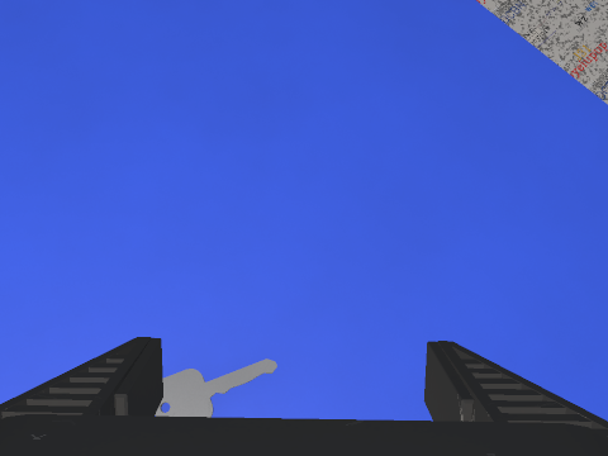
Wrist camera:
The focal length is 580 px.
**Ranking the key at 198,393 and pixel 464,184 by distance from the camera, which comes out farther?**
pixel 464,184

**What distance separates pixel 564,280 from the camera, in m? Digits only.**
0.263

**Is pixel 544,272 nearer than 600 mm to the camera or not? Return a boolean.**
True

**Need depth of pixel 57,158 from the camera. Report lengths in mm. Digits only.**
264

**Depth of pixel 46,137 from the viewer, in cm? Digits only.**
26.7

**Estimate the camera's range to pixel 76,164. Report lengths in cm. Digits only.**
26.4

